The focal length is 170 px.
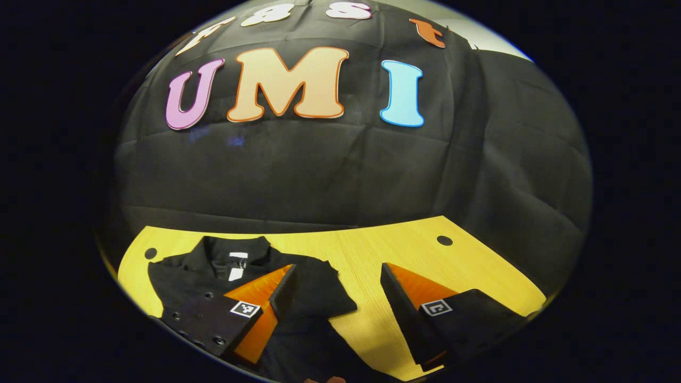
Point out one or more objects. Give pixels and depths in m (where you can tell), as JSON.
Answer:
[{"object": "black garment", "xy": [185, 276]}, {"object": "yellow wooden table", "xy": [373, 249], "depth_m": 0.373}]

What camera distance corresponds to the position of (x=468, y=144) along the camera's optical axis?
438 mm

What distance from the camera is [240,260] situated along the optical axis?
279 millimetres

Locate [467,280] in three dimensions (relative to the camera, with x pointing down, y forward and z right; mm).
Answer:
(229, 253, 295)

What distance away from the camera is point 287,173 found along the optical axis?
18.98 inches

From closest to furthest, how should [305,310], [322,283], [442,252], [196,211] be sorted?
1. [305,310]
2. [322,283]
3. [442,252]
4. [196,211]

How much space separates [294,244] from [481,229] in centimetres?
73.7

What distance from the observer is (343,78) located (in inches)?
15.65

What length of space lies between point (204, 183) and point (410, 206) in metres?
0.696

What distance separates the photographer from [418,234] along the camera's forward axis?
1.405 ft

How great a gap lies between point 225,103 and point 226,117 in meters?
0.057

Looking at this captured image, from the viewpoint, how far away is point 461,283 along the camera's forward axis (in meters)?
0.251

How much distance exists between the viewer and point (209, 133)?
38.0 centimetres

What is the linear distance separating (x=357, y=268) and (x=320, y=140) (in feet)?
1.278

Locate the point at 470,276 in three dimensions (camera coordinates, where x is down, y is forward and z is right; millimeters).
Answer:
(225, 262, 311)

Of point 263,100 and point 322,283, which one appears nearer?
point 322,283

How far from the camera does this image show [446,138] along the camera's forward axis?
0.456 metres

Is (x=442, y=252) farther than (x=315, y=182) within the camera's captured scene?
No
